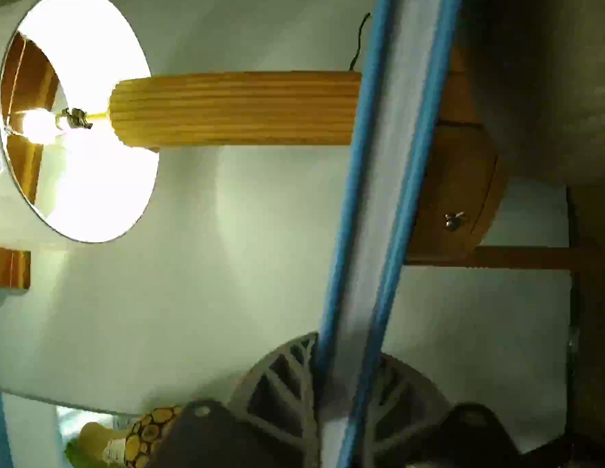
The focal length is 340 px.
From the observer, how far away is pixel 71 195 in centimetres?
80.9

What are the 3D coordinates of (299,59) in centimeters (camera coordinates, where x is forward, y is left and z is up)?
(95.7, 1.3, 50.8)

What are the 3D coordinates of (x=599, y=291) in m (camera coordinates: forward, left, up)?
(0.710, -0.759, -0.140)

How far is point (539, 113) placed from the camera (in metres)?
0.110

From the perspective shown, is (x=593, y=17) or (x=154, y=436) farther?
(x=154, y=436)

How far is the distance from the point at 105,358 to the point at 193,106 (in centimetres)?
75.3

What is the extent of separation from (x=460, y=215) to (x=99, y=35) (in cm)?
77.1

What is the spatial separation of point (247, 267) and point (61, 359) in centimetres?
61.6

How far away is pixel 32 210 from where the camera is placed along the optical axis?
0.444 m

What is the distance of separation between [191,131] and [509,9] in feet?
1.664

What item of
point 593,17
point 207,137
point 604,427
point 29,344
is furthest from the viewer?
point 29,344

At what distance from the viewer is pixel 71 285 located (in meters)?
0.915

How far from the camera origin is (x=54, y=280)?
922mm

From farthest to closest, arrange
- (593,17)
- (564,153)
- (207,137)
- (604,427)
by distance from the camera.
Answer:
(604,427), (207,137), (564,153), (593,17)

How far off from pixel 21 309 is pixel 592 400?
5.397 feet

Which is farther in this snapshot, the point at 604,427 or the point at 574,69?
the point at 604,427

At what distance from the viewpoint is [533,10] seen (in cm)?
9.3

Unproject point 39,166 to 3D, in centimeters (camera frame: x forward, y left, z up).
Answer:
(98.5, 82.8, 21.7)

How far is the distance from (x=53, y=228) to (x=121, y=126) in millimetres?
192

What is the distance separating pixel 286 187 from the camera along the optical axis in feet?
2.966

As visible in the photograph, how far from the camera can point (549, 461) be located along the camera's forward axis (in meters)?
0.655

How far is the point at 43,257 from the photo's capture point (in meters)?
0.933

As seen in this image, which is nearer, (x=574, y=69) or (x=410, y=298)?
(x=574, y=69)
